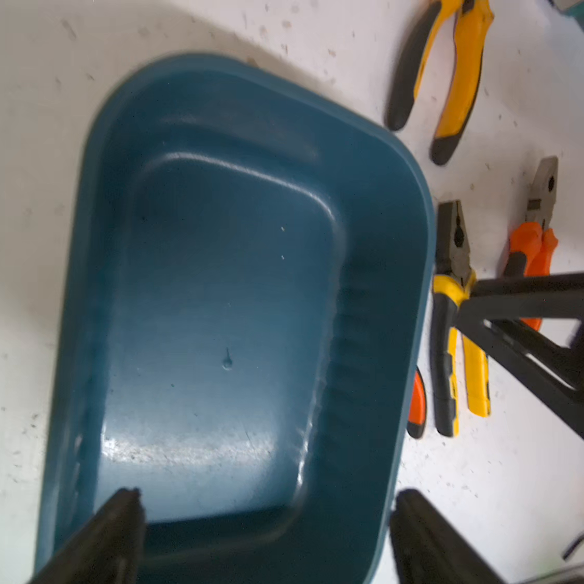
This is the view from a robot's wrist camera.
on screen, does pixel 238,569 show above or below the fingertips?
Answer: In the picture, pixel 238,569 is below the fingertips.
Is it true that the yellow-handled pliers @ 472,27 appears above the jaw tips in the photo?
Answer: Yes.
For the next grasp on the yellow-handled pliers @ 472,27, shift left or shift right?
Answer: Hmm, right.
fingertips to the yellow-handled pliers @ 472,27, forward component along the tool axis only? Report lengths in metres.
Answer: I'd say 0.240 metres.
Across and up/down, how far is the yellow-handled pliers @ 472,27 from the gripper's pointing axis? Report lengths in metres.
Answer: You'd move 0.144 metres to the right and 0.144 metres up.
